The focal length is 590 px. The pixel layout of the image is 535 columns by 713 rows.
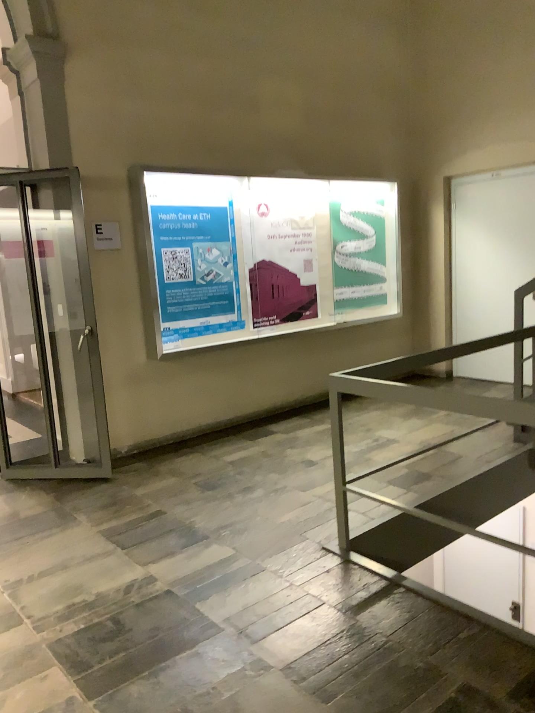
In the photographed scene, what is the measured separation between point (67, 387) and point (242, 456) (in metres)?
1.42

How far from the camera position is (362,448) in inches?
171

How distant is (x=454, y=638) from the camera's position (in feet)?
7.32

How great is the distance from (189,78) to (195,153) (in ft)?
1.90

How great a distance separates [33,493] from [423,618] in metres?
2.69

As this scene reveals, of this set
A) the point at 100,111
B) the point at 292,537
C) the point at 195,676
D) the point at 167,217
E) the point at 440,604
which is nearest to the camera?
the point at 195,676

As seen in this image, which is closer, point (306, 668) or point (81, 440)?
point (306, 668)

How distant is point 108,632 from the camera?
2393mm

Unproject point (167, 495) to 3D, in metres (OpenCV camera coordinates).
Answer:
(-0.63, 0.94, 3.78)

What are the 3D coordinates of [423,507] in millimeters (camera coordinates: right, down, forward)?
(970, 977, 3658)

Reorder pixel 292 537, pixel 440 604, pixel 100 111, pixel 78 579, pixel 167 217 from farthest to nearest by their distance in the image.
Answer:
pixel 167 217, pixel 100 111, pixel 292 537, pixel 78 579, pixel 440 604

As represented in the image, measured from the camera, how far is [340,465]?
288 centimetres

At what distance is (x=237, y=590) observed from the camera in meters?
2.65

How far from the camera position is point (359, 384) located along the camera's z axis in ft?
8.97

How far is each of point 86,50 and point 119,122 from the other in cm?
52

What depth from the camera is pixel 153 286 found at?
4.62 m

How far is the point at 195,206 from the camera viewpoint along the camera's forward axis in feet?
16.0

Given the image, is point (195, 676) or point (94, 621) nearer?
point (195, 676)

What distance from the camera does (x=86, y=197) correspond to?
439 centimetres

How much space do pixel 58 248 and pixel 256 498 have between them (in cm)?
222

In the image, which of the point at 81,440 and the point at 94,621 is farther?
the point at 81,440

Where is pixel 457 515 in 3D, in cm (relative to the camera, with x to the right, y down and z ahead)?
(119, 104, 370)

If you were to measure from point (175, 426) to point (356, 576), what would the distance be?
259 centimetres
